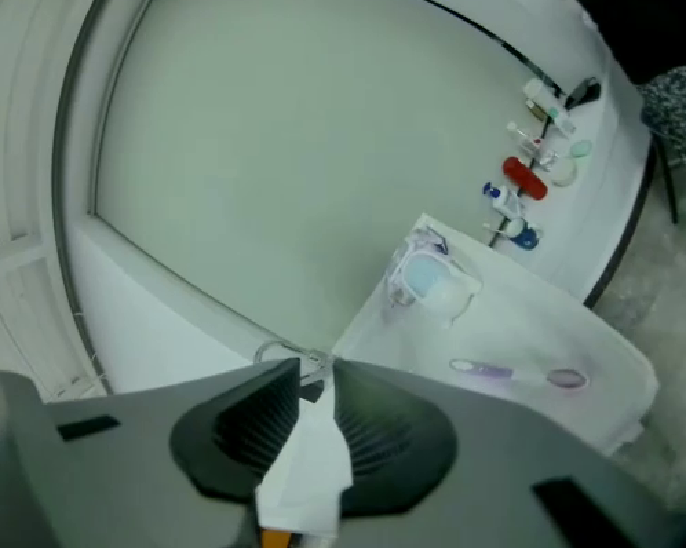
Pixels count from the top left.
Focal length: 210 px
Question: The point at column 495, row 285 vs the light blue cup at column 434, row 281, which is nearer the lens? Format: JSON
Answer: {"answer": "point at column 495, row 285"}

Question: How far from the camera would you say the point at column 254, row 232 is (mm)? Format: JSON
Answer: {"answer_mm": 748}

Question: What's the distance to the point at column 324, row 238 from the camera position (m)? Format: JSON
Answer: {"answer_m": 0.734}

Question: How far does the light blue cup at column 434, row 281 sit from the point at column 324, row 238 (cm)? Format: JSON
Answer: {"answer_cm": 49.0}

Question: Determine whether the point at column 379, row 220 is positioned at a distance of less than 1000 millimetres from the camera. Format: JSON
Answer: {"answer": true}

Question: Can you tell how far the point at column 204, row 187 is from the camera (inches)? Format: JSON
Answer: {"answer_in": 27.5}

